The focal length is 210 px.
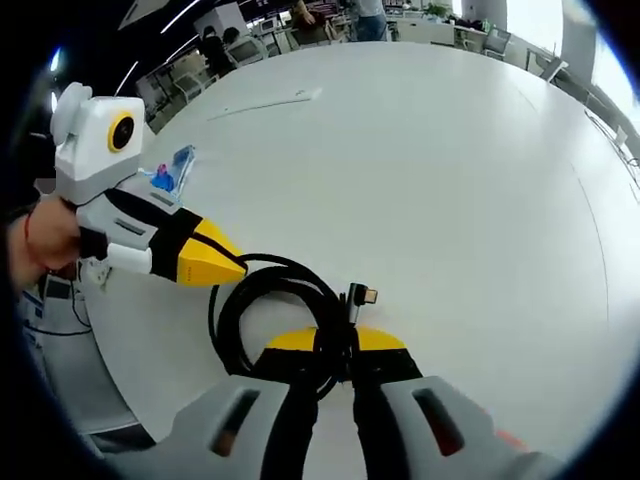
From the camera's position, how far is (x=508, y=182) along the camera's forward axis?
0.517 ft

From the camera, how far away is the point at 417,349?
0.375 ft

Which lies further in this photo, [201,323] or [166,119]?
[166,119]

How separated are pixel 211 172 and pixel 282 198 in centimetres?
15.0

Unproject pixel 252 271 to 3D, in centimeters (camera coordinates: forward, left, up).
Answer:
(16.7, 6.7, -3.3)

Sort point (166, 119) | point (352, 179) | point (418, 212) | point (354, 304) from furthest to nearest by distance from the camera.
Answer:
point (166, 119), point (352, 179), point (418, 212), point (354, 304)

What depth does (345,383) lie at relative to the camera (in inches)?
4.42

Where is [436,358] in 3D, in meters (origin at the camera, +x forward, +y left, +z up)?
(0.108, -0.069, -0.083)

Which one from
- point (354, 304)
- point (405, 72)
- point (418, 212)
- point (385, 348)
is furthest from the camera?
point (405, 72)

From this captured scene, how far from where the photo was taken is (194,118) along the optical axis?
18.27 inches

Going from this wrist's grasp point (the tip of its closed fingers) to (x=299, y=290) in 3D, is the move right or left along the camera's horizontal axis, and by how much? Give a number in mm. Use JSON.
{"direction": "left", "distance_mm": 33}

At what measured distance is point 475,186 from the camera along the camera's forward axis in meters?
0.16

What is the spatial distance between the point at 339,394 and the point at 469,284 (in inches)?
4.67

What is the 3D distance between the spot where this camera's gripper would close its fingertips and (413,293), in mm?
48

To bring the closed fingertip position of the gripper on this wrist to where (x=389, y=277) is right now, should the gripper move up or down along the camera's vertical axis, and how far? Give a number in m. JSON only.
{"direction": "up", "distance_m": 0.024}

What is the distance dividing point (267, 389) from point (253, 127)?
13.83 inches

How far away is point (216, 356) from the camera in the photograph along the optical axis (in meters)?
0.13

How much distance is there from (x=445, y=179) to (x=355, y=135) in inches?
4.58

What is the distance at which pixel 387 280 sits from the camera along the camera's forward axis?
14.3 cm

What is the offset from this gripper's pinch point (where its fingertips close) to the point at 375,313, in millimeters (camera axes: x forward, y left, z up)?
(5, -18, 1)

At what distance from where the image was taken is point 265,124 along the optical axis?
29.5 centimetres

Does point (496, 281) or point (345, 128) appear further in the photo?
point (345, 128)

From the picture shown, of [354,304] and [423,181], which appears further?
[423,181]

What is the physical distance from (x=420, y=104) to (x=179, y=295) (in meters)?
0.39

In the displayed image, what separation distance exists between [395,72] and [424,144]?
0.27m

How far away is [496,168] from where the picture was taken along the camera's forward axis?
169 mm

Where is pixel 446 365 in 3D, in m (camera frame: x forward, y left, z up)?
(0.103, -0.076, -0.088)
